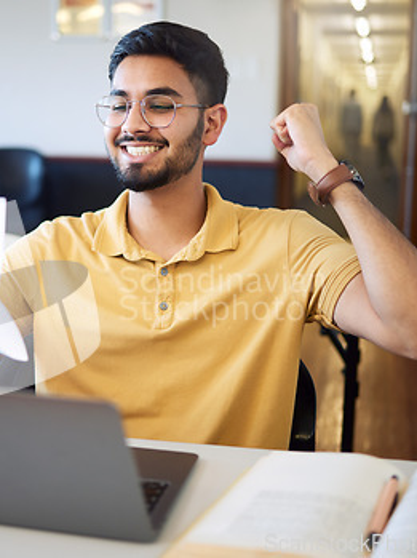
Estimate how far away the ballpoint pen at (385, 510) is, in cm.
85.4
